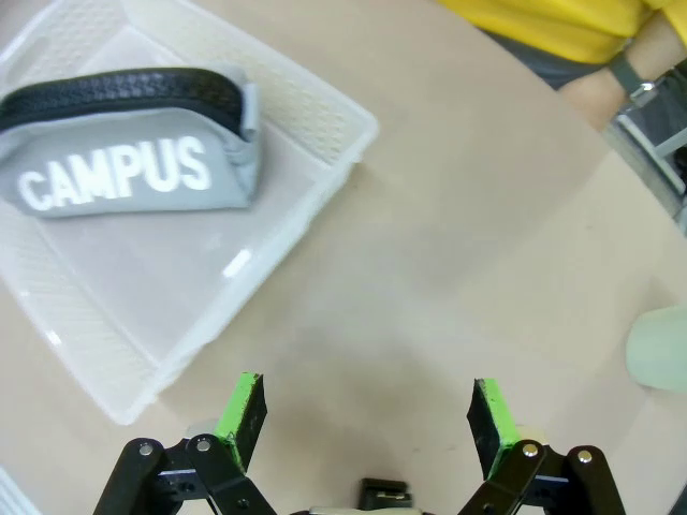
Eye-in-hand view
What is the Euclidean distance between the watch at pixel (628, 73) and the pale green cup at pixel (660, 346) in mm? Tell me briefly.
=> Roughly 276 mm in a straight line.
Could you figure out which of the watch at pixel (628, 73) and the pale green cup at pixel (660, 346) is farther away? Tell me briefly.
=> I'd go with the watch.
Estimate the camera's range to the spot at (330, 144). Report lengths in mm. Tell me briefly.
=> The camera is 242 mm from the spot at (330, 144).
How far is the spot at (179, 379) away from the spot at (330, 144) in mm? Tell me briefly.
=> Straight line: 188 mm.
